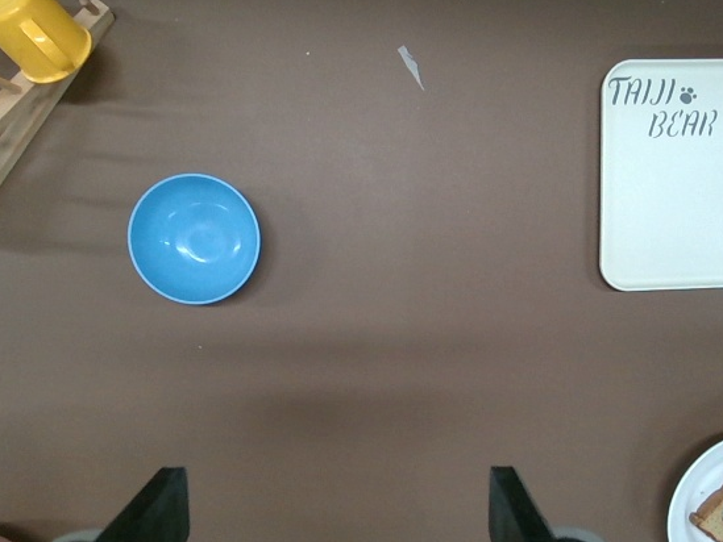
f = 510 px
Between the spot at (341, 241) and the spot at (167, 474), the one lying at greater depth is the spot at (341, 241).
The distance from the camera to the spot at (229, 254) is 0.58 m.
The vector from the spot at (167, 474) to the spot at (341, 241) has a length of 0.46 m.
From the lens, the spot at (86, 217) is about 0.58 m away.
The range from the camera to the spot at (144, 321) is 0.59 m.
The camera sees the spot at (198, 166) at a depth of 0.58 m.
From the look of it, the spot at (381, 112) is 0.58 m from the camera.
Straight-line distance, the spot at (198, 166) to the spot at (144, 321): 0.19 m.
